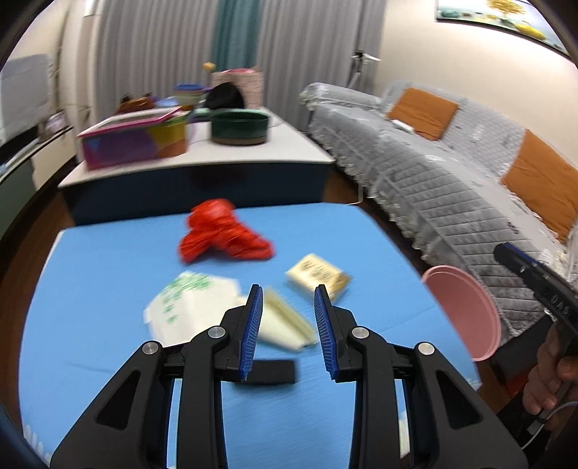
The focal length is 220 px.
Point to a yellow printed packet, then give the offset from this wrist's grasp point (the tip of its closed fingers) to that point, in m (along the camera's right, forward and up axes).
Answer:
[319,276], offset (0.041, 0.160, -0.020)

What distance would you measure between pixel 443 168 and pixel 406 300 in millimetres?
629

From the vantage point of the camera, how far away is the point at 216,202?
0.299 m

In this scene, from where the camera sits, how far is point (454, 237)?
25.09 inches

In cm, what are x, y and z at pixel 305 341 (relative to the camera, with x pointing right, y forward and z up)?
(1.7, 22.6, -11.8)

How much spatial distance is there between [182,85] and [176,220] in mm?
664

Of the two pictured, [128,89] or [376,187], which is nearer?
[376,187]

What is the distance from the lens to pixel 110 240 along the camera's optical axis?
0.308 m

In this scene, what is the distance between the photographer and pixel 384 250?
1.284 feet

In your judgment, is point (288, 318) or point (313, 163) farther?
point (313, 163)

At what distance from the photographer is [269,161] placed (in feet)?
1.298

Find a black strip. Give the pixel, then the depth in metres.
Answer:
[270, 372], 0.183 metres

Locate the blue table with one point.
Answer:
[109, 259]

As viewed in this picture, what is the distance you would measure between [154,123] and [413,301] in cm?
52.2

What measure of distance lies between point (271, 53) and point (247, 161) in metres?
1.989

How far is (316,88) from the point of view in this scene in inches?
59.19

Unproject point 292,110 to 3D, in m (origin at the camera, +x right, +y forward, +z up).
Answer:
(0.026, 2.035, 1.286)

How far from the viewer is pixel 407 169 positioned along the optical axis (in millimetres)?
827

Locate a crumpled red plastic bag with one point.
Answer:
[222,233]

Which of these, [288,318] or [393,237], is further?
[393,237]

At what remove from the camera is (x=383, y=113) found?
158.5cm
